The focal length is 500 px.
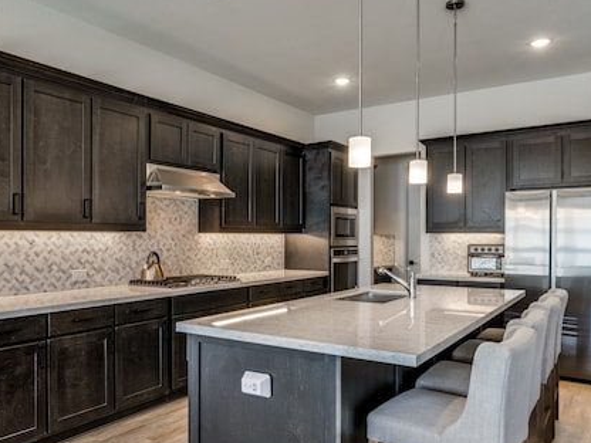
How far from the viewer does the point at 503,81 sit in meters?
5.49

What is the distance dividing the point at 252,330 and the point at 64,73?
7.82 ft

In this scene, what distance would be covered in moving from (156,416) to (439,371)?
2174 mm

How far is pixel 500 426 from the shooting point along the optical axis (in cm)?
171

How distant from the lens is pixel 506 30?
415 cm

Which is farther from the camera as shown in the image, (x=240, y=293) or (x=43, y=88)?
(x=240, y=293)

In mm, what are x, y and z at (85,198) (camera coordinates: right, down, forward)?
(-1496, -165, 3522)

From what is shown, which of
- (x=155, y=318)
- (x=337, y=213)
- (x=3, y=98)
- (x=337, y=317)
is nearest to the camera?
(x=337, y=317)

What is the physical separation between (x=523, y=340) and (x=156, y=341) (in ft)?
8.80

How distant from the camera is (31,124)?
3207 mm

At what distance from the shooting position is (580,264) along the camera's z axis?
4.53 m

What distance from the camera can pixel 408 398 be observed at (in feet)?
7.02

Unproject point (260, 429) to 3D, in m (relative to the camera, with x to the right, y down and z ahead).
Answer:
(-0.15, 0.88, 2.06)

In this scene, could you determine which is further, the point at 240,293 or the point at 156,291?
the point at 240,293

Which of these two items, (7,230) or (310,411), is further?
(7,230)

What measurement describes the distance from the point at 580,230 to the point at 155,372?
388cm

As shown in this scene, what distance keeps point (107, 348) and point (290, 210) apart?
2894 millimetres

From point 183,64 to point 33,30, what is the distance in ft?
4.92

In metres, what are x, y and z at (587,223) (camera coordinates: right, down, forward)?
(2.63, 0.02, 4.51)

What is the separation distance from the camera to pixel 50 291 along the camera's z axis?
3.57 m

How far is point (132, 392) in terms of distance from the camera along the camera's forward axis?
11.5 feet

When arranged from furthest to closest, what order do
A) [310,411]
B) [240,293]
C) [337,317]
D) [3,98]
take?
1. [240,293]
2. [3,98]
3. [337,317]
4. [310,411]

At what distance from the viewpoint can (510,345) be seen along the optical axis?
69.5 inches
